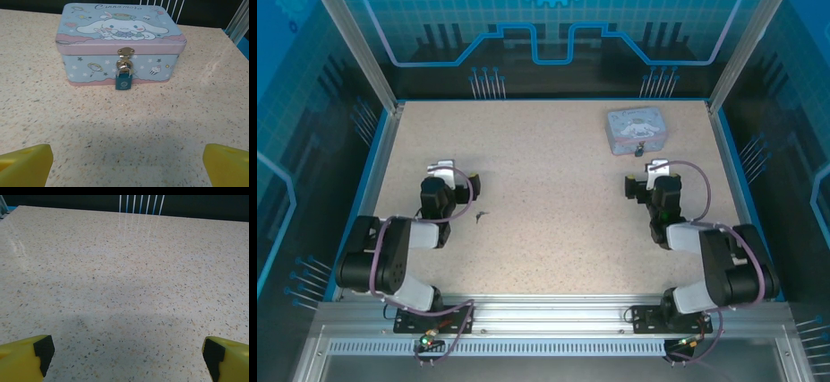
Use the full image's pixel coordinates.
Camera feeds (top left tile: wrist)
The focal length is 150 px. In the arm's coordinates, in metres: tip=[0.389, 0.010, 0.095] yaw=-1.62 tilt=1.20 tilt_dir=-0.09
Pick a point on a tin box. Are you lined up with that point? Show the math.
Tin box: pixel (121, 43)
Spot straight below the gripper: (119, 184)
Gap right in the image ≈ -0.006 m
Gap up in the image ≈ 0.141 m
Image right, in the arm's axes = (cos(yaw), sin(yaw)) = (cos(-1.62), sin(-1.62)) = (-0.049, -0.999)
Image up, in the arm's axes = (-sin(yaw), cos(yaw)) = (0.999, -0.049)
Move = gap right × image right + gap up × image up = -0.006 × (-0.049, -0.999) + 0.141 × (0.999, -0.049) = (0.141, -0.001) m
Goal = tip + move = (0.389, 0.010) + (0.141, -0.001) = (0.530, 0.009) m
Length of the move = √(0.141² + (-0.001)²) = 0.141 m
Lined up (within 0.02 m)? 0.141 ≥ 0.02, so no
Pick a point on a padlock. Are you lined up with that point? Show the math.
Padlock: pixel (124, 82)
Spot straight below the gripper: (119, 184)
Gap right in the image ≈ 0.004 m
Gap up in the image ≈ 0.129 m
Image right, in the arm's axes = (cos(yaw), sin(yaw)) = (cos(-1.62), sin(-1.62)) = (-0.049, -0.999)
Image up, in the arm's axes = (-sin(yaw), cos(yaw)) = (0.999, -0.049)
Move = gap right × image right + gap up × image up = 0.004 × (-0.049, -0.999) + 0.129 × (0.999, -0.049) = (0.129, -0.010) m
Goal = tip + move = (0.389, 0.010) + (0.129, -0.010) = (0.518, 0.000) m
Length of the move = √(0.129² + (-0.010)²) = 0.129 m
Lined up (within 0.02 m)? 0.129 ≥ 0.02, so no
